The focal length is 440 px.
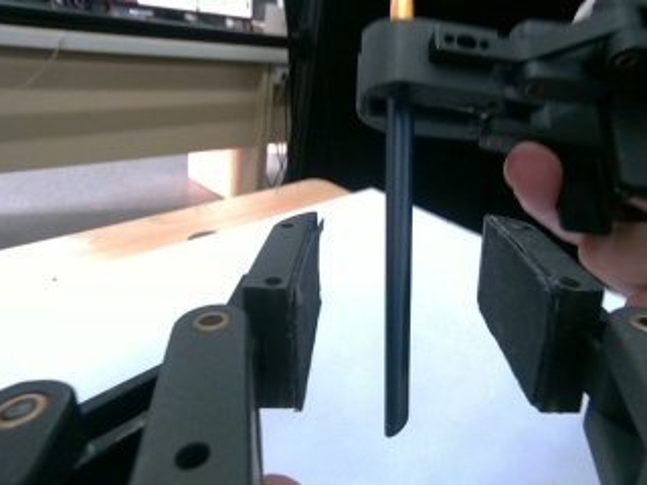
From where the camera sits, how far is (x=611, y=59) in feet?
0.341

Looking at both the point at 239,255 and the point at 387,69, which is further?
the point at 239,255

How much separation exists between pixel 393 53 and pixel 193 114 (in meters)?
1.673

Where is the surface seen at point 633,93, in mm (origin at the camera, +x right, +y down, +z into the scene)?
(84, -41, 112)

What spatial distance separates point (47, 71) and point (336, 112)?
0.838 m

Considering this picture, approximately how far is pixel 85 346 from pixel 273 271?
25.9 cm

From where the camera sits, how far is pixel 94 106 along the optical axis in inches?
55.75

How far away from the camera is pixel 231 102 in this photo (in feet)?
5.705

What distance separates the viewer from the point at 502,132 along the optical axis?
140 millimetres

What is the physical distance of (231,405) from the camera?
0.177 ft

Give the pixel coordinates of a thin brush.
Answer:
[397, 263]

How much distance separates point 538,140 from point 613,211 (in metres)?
0.034

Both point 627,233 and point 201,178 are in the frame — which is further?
point 201,178

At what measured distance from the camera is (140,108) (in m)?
1.517

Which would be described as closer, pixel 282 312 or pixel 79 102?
pixel 282 312

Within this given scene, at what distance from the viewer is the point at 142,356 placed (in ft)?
0.944

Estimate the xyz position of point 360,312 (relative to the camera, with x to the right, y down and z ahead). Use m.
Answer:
(0.031, 0.057, 0.357)

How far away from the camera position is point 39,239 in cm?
169.3
